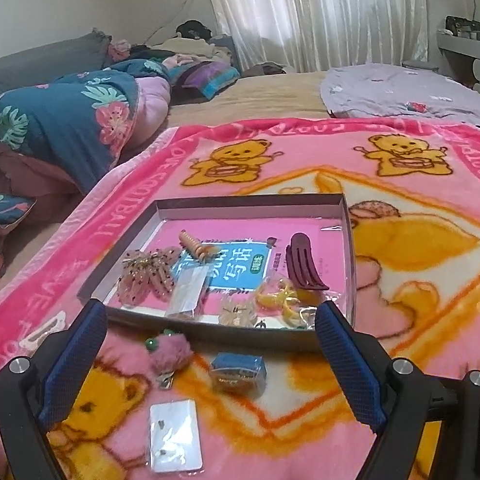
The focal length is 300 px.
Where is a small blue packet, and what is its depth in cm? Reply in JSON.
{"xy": [239, 371], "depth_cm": 22.3}
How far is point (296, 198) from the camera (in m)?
0.41
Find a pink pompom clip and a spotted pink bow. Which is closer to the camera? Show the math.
Pink pompom clip: pixel (170, 351), depth ≈ 25.0 cm
Spotted pink bow: pixel (148, 278), depth ≈ 35.9 cm
Comparison: 25.0 < 35.9
Answer: pink pompom clip
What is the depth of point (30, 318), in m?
0.37
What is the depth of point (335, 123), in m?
0.68
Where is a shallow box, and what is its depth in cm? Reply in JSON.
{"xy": [136, 230], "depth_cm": 44.8}
